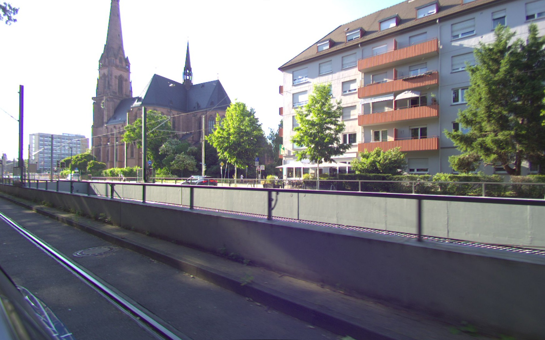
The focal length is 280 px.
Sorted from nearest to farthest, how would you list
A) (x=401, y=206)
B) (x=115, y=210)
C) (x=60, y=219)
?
(x=115, y=210), (x=60, y=219), (x=401, y=206)

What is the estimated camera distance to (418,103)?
3197cm

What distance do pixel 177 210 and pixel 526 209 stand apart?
1834 centimetres

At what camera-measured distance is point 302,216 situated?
13.0 m

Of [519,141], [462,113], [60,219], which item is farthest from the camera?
[462,113]

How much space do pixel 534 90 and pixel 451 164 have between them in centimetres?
903

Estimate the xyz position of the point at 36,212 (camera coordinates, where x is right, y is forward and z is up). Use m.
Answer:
(-9.22, 11.25, -1.68)

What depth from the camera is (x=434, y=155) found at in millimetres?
26054

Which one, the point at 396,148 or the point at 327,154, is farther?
the point at 396,148

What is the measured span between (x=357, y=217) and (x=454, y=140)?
15.4 metres

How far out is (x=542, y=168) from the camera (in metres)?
17.9

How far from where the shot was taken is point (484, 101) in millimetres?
18125

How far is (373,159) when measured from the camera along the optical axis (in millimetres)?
24510

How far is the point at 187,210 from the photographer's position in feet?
63.2

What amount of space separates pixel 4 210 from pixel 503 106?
2806cm

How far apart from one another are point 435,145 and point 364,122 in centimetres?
699

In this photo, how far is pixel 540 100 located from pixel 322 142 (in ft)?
44.2

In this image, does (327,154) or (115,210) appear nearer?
(115,210)

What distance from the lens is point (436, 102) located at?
25.8 meters

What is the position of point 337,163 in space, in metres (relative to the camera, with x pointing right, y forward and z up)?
(6.93, 28.33, 0.53)

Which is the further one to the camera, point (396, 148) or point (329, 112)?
point (396, 148)

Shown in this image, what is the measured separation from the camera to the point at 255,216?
49.1 ft

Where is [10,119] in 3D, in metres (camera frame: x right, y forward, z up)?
(-15.97, 17.58, 3.00)
